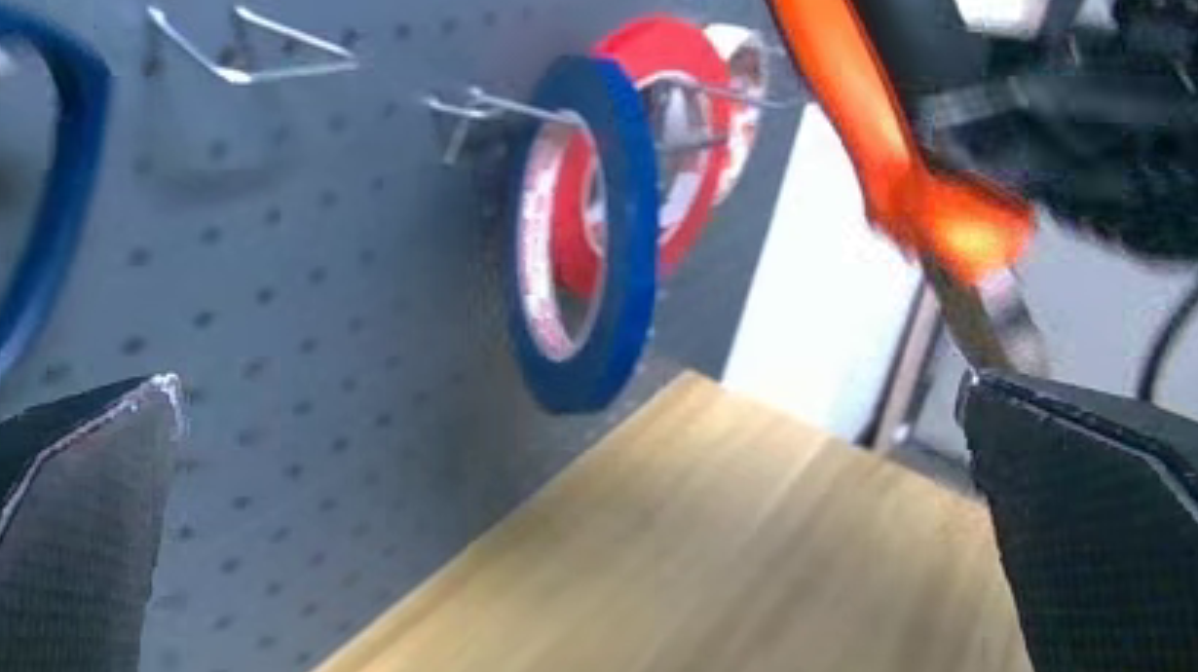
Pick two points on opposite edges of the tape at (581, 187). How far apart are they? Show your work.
Actual span ≈ 11.3 cm
Opposite edges: (581, 56), (581, 413)
Span in the image = 413 - 56 = 357 px
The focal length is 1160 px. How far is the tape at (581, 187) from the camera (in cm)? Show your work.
Distance = focal length · actual span / span in the image = 1160 · 11.3 / 357 = 36.7 cm
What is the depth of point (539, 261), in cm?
38.7
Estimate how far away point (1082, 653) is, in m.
0.085
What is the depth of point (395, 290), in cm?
38.5
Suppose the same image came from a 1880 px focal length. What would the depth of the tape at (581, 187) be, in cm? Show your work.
Distance = focal length · actual span / span in the image = 1880 · 11.3 / 357 = 59.5 cm
